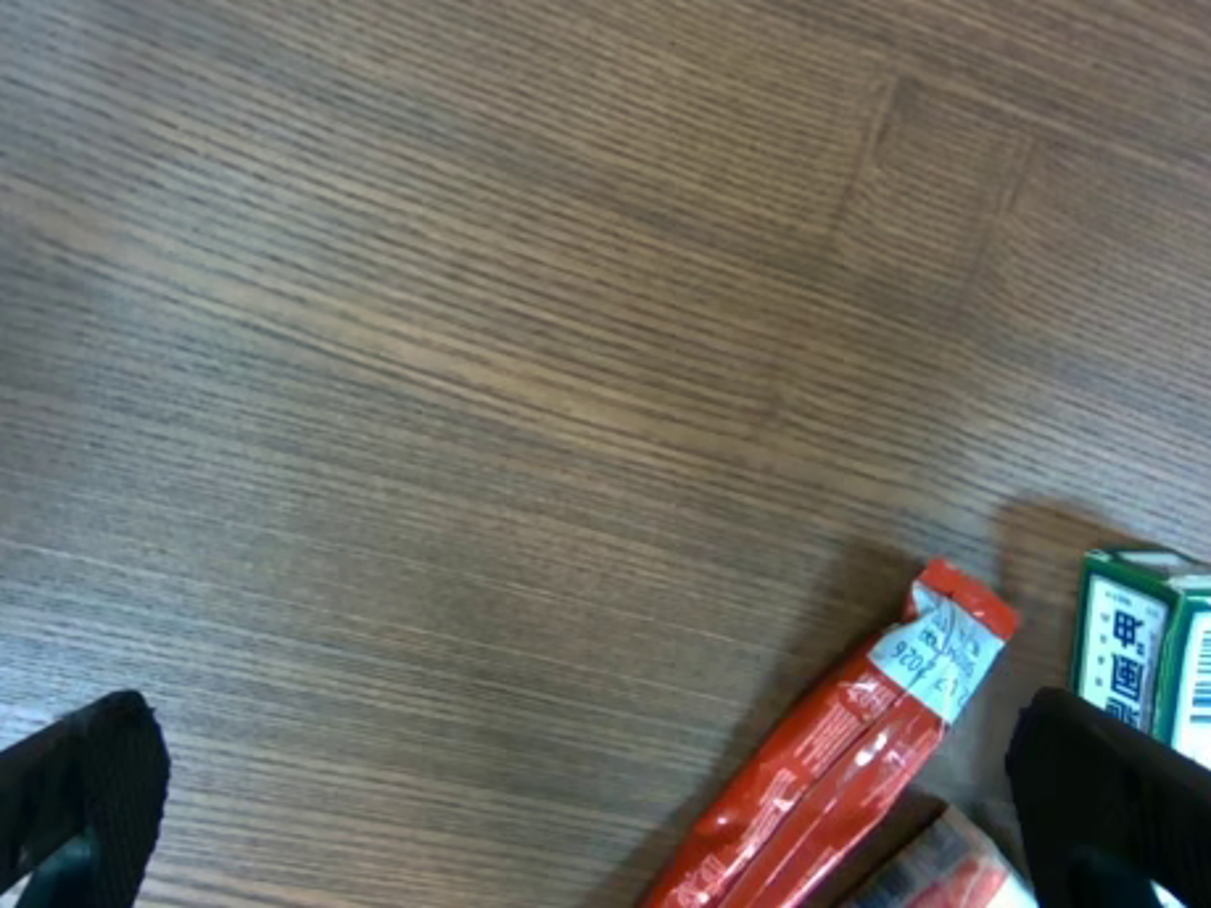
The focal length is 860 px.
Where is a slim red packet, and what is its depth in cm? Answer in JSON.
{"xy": [811, 793], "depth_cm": 19.8}
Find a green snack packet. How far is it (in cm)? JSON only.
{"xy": [1175, 613], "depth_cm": 18.6}
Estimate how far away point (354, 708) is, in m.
0.19
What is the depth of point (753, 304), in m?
0.19
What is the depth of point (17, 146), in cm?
16.6
